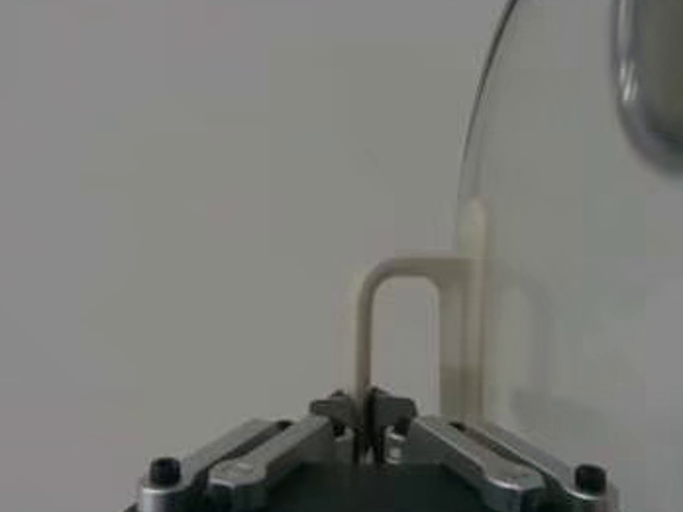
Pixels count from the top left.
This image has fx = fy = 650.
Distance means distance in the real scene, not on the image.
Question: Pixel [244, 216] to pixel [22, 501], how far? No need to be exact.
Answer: 34 cm

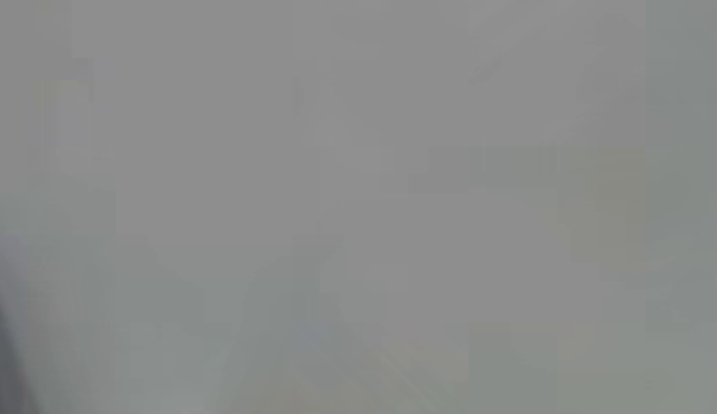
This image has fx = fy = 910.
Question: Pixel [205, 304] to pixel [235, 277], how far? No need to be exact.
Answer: 4 cm

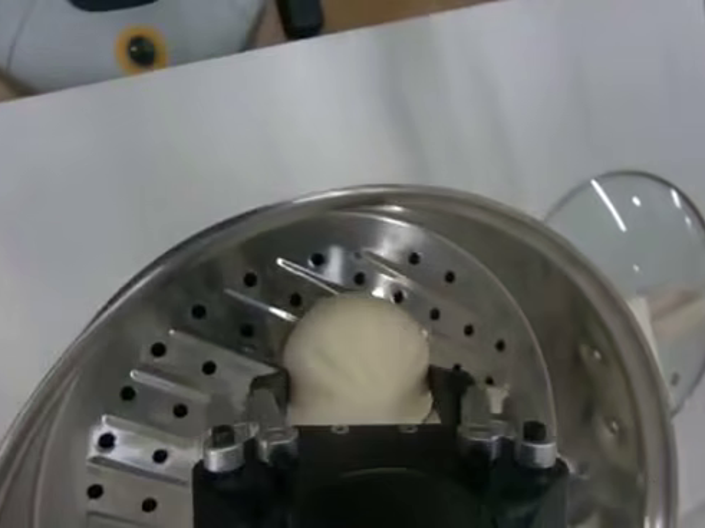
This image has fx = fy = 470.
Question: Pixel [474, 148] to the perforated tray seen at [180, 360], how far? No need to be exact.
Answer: 34 cm

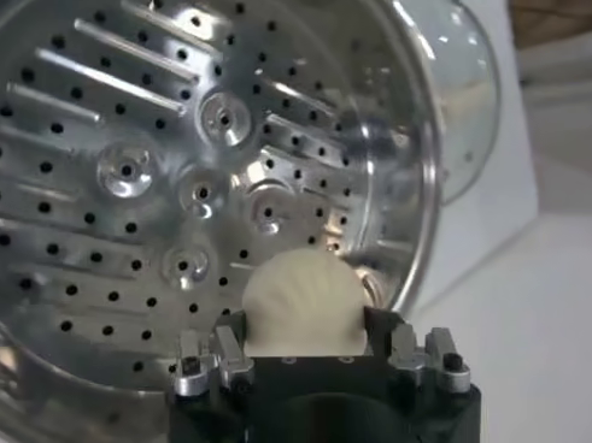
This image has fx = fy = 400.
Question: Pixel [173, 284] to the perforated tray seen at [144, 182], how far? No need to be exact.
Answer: 7 cm

